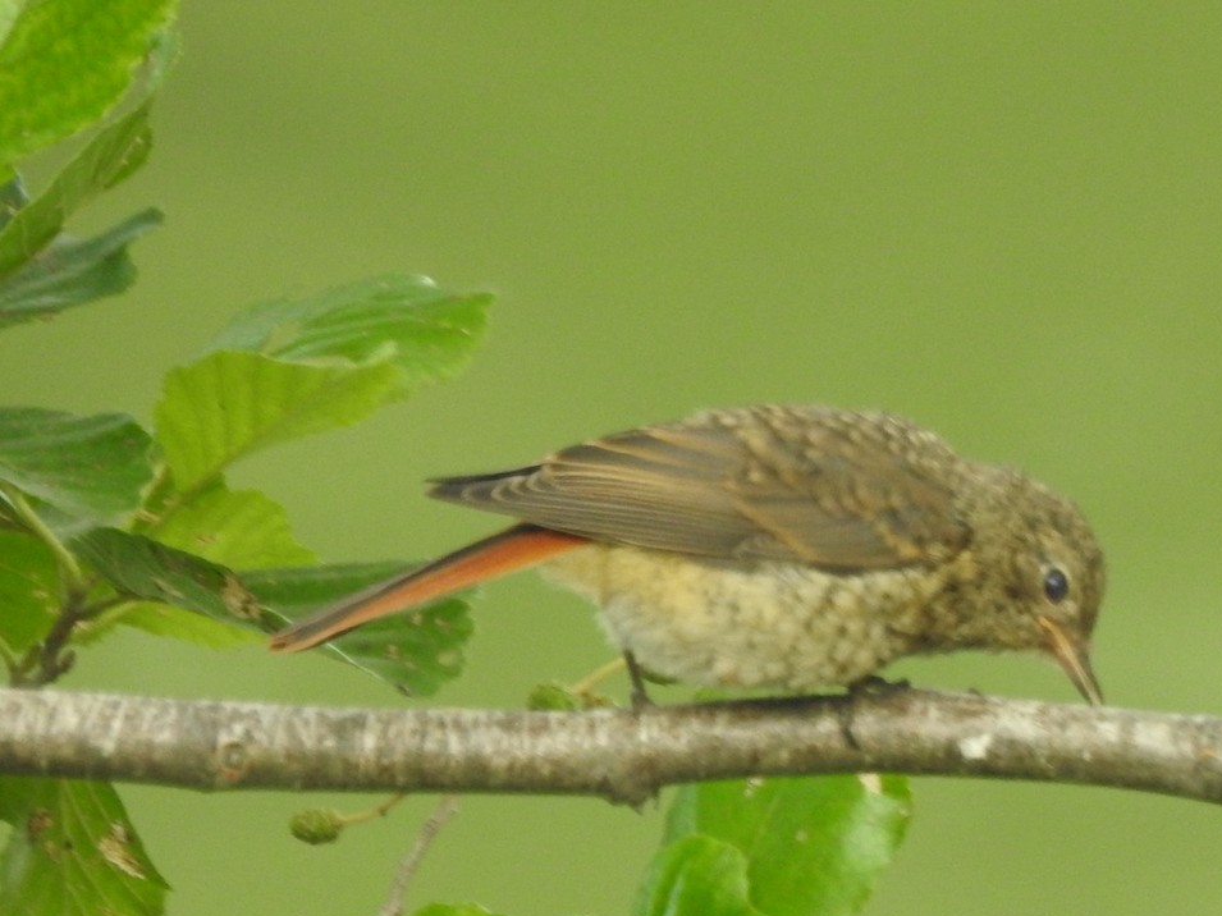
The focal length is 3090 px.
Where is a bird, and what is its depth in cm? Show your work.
Pixel: (774, 546)
Edges: (277, 632), (1099, 559)
Apparent size = √((1099 − 277)² + (632 − 559)²) = 825 px
Actual size ≈ 14.5 cm
Depth = focal length × actual size ÷ apparent size = 3090 × 14.5 ÷ 825 = 54.3 cm
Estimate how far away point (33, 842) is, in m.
0.476
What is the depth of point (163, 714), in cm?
42.3
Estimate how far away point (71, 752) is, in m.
0.420
